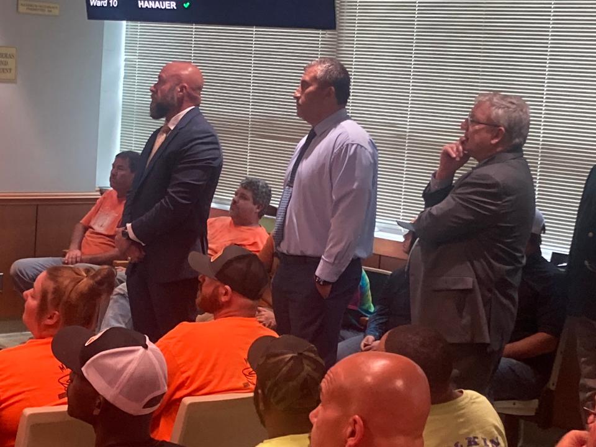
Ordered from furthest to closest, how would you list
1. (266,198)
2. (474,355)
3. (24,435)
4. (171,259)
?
(266,198) > (171,259) > (474,355) > (24,435)

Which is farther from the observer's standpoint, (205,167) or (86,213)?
(86,213)

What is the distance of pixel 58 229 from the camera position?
5.58 meters

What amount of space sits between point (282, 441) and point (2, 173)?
4169 mm

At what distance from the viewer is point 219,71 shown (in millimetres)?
5445

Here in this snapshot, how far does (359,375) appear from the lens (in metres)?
1.39

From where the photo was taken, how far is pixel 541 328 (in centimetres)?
355

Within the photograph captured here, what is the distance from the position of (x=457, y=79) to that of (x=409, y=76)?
0.29m

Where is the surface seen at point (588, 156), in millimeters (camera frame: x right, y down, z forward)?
(1338, -310, 3920)

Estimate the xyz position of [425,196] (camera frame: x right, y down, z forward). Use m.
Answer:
(0.47, -0.10, 3.12)

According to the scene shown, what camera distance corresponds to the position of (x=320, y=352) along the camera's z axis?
3.23 metres

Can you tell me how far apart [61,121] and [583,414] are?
153 inches

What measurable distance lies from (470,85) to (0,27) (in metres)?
2.90

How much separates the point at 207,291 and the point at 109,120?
3.51m

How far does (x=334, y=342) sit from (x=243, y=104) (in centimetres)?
244

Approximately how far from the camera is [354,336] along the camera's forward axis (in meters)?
4.01

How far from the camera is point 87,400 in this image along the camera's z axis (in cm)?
184

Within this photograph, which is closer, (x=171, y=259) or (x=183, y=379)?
(x=183, y=379)

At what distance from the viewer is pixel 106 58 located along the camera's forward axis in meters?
5.90

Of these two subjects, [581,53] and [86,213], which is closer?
[581,53]

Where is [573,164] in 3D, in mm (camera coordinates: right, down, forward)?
(1283, -273, 3963)

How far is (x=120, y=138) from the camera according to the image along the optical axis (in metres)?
6.08

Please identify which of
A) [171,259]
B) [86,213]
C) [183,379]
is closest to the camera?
[183,379]
